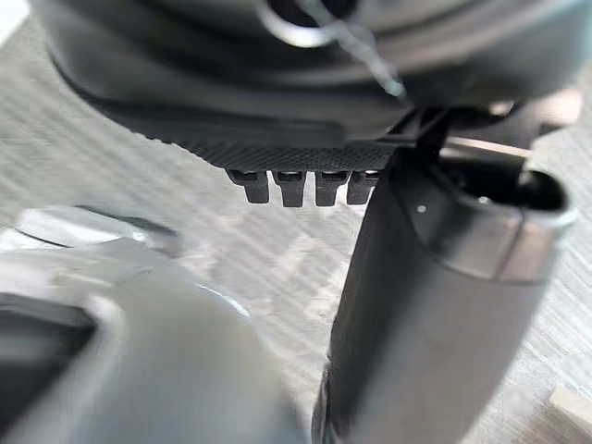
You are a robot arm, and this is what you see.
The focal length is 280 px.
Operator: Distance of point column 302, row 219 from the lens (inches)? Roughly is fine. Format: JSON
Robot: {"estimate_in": 27}
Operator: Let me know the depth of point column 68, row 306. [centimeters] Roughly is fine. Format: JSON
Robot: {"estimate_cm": 14}
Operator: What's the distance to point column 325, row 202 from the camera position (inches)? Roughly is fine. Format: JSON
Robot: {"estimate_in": 6}
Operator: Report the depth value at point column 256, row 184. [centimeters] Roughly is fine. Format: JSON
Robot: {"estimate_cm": 12}
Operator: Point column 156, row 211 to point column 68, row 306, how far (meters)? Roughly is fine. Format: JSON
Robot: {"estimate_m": 0.49}
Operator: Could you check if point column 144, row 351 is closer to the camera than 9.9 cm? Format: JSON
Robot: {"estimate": false}
